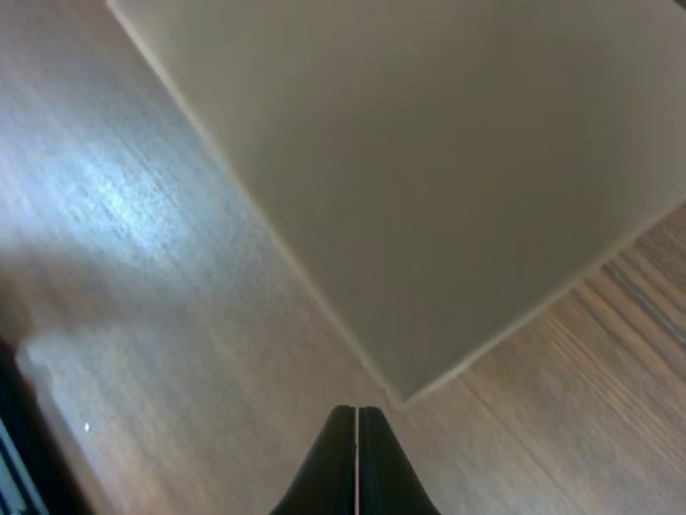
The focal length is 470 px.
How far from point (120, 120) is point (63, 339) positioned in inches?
6.52

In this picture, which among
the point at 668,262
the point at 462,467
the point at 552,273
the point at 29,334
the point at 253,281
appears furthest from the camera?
the point at 29,334

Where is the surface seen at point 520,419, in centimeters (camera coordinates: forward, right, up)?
(22.5, 8.8, -8.0)

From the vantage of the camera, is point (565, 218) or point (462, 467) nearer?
point (565, 218)

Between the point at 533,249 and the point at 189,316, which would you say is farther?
the point at 189,316

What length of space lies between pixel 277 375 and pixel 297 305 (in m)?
0.043

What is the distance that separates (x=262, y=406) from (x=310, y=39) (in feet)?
0.666

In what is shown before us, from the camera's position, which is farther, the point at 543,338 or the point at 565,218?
the point at 543,338

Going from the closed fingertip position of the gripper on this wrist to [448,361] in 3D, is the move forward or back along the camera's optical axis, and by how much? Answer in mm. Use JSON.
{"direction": "forward", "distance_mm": 37}

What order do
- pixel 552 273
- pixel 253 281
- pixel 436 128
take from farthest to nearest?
pixel 253 281 > pixel 436 128 > pixel 552 273

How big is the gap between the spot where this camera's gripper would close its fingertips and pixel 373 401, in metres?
0.166

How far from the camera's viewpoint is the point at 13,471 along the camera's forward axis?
0.317 metres

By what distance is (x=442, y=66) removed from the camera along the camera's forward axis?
0.149 meters

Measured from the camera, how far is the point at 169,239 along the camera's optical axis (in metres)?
0.318

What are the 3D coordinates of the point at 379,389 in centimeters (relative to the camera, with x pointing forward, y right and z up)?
(25.4, 2.0, -7.2)

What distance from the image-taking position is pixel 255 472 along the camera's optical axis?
0.897ft

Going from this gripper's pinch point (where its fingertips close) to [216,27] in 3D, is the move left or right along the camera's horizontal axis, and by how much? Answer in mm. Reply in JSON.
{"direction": "left", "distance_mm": 54}

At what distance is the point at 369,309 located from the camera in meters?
0.143

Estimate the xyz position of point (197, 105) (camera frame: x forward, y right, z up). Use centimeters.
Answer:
(18.7, -5.8, 6.1)

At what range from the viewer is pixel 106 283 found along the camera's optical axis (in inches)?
13.11

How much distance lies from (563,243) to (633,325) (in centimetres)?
12.2

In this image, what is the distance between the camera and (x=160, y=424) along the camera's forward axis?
30.2 cm

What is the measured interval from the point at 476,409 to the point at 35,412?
31.4cm

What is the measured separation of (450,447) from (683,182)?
16.9cm

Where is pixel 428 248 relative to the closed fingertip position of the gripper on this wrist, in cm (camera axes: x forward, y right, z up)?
(4.4, 2.2, 3.7)

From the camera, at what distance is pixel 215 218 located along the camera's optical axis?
30.6 cm

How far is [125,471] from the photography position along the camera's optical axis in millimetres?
308
